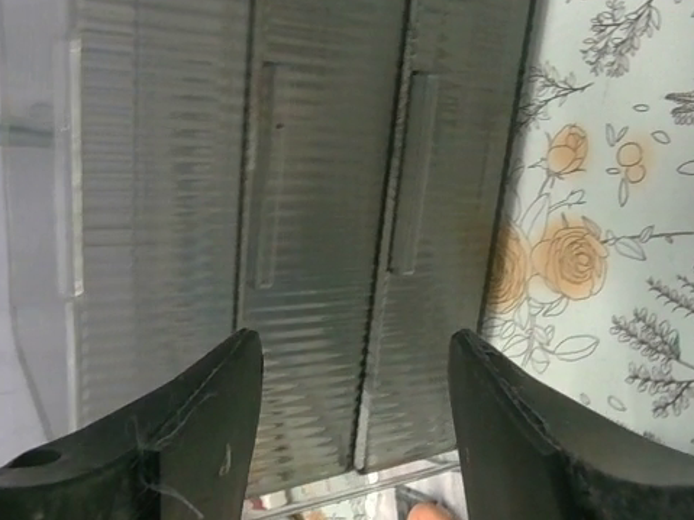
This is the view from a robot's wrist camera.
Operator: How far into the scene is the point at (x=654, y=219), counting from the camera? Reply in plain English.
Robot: Measured from the camera, the point at (x=654, y=219) is 7.6 in away.
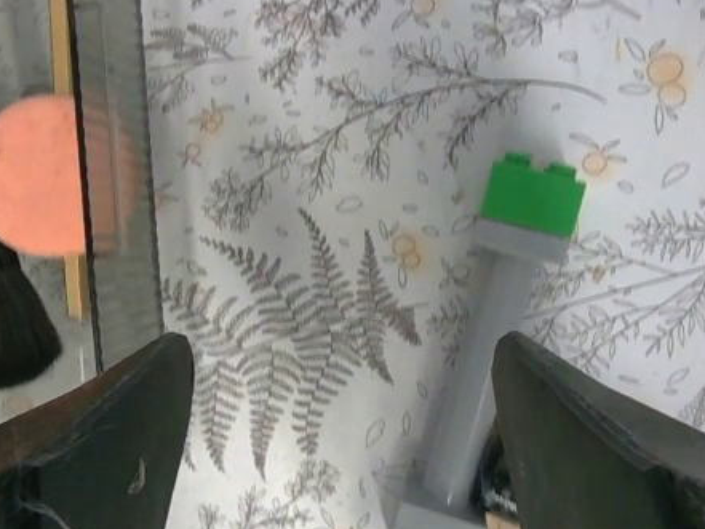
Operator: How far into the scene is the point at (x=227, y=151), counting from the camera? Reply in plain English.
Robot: Measured from the camera, the point at (x=227, y=151) is 11.0 in away.
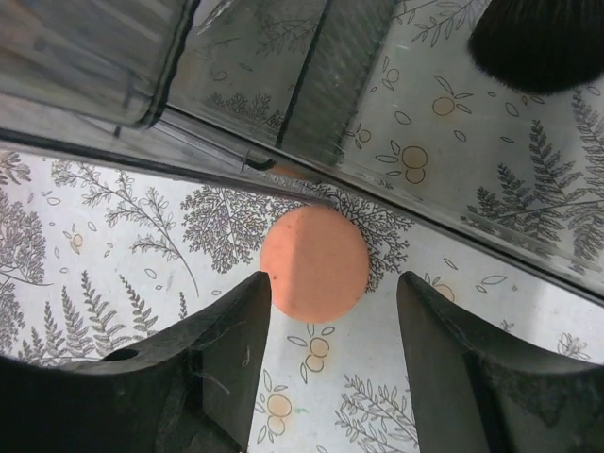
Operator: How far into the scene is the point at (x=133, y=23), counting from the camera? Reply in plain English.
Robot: Measured from the camera, the point at (x=133, y=23) is 2.9 in away.
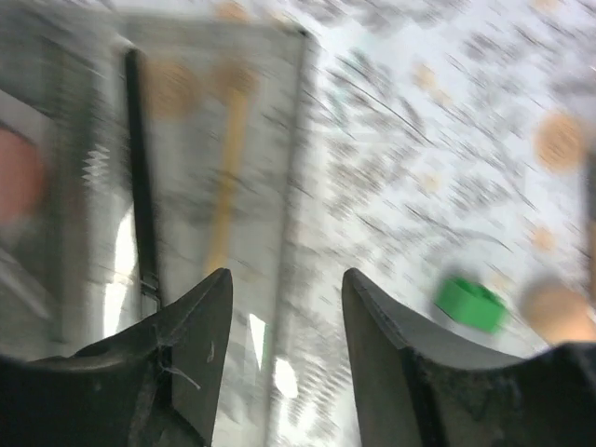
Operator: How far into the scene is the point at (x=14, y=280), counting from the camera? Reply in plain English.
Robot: Measured from the camera, the point at (x=14, y=280) is 10.1 in away.
